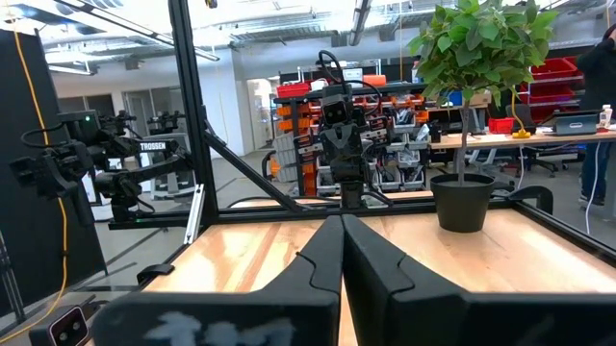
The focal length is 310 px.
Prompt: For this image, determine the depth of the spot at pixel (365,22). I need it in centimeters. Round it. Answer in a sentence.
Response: From where the picture was taken, the spot at pixel (365,22) is about 466 cm away.

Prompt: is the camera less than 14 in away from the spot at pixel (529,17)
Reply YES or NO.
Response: NO

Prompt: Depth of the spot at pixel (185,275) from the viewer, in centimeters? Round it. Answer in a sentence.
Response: Seen from the camera, the spot at pixel (185,275) lies at a depth of 53 cm.

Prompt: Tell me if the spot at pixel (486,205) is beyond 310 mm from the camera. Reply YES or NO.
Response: YES

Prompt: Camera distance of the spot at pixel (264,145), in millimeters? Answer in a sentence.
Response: The camera is separated from the spot at pixel (264,145) by 5173 mm.

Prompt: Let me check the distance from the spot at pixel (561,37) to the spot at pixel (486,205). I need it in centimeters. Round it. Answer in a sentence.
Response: In the real scene, the spot at pixel (561,37) and the spot at pixel (486,205) are separated by 537 cm, point to point.

